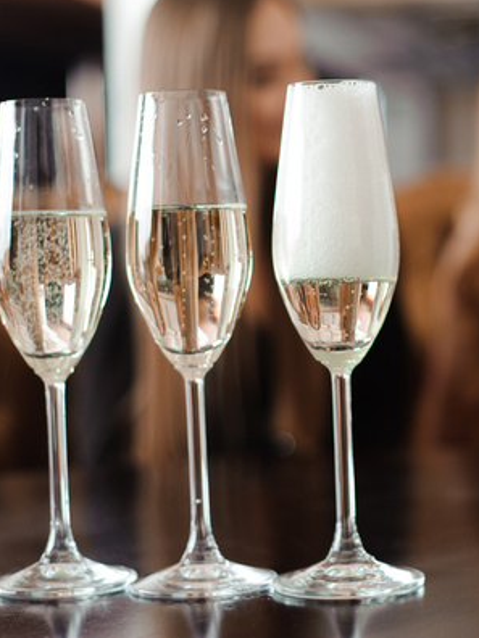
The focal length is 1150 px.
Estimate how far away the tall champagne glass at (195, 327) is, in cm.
56.2
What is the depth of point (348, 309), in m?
0.555
